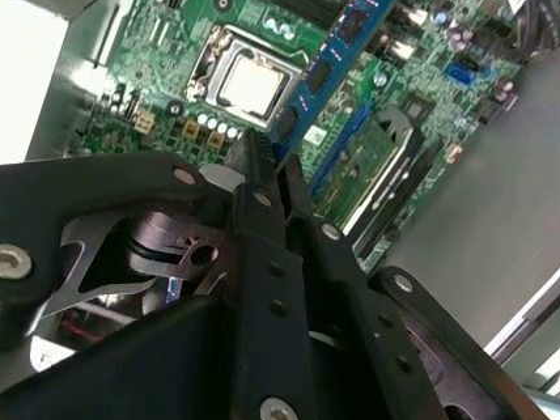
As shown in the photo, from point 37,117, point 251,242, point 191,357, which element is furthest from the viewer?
point 37,117

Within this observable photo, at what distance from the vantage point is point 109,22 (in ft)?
1.02

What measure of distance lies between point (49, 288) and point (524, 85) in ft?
1.14

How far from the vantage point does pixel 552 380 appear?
0.53 meters

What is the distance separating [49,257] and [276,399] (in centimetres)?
4.0

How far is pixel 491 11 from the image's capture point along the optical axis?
0.33m

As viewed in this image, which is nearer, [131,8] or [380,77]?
[131,8]

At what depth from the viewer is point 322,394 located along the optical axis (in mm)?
85

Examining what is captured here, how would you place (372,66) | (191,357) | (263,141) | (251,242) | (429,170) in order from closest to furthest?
(191,357), (251,242), (263,141), (372,66), (429,170)

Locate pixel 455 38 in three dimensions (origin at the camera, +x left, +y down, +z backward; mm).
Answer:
(-108, -106, -330)

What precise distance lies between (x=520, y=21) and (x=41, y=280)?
0.946ft

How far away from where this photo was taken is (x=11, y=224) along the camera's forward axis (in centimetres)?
7.7

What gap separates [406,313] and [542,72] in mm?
281

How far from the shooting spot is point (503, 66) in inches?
13.82

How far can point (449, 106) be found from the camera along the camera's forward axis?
14.23 inches

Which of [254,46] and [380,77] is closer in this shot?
[254,46]

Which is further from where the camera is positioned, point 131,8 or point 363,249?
point 363,249

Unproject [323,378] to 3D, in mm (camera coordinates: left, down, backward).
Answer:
(-7, 28, -88)

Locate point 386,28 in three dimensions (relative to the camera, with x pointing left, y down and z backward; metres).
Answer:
(-0.065, -0.112, -0.325)

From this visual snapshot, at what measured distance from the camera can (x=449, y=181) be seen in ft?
1.25

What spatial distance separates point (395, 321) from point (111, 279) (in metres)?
0.06

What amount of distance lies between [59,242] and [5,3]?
0.13 meters

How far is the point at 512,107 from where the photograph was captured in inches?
13.79
